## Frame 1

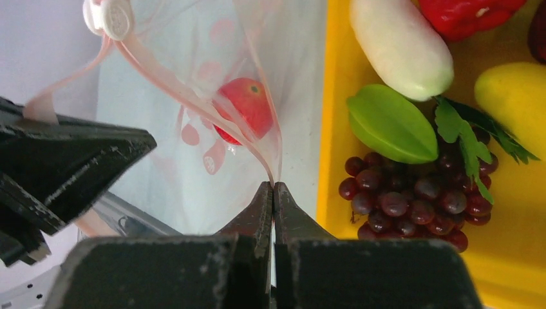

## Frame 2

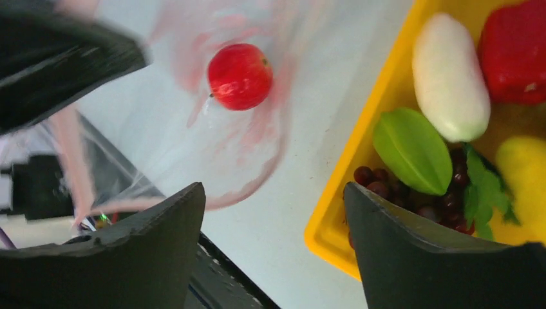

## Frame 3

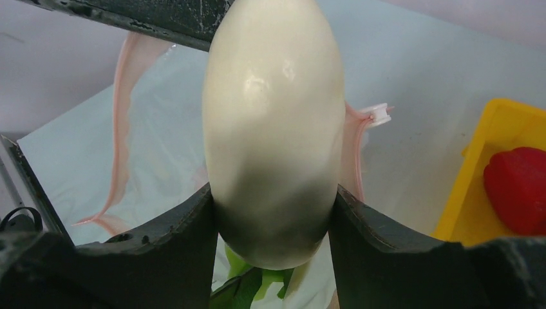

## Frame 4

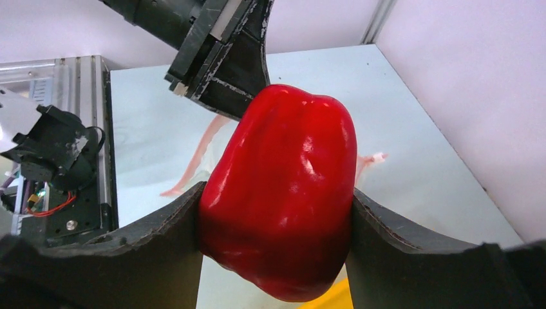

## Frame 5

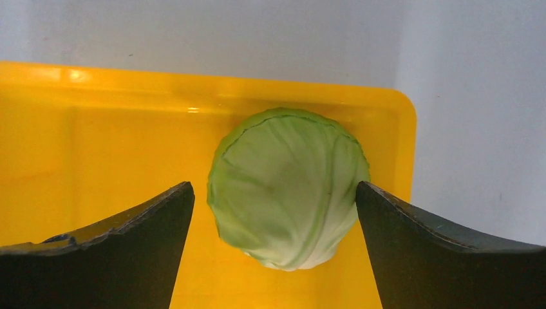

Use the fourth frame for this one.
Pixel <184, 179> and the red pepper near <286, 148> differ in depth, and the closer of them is the red pepper near <286, 148>.
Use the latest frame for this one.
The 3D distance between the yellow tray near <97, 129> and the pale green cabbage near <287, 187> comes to 153 millimetres.
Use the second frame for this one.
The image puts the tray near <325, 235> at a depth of 296 millimetres.
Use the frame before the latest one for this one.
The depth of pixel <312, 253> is 107 millimetres.
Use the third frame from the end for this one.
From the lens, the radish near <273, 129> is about 86 millimetres away.
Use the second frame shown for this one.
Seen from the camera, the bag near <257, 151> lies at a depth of 382 millimetres.
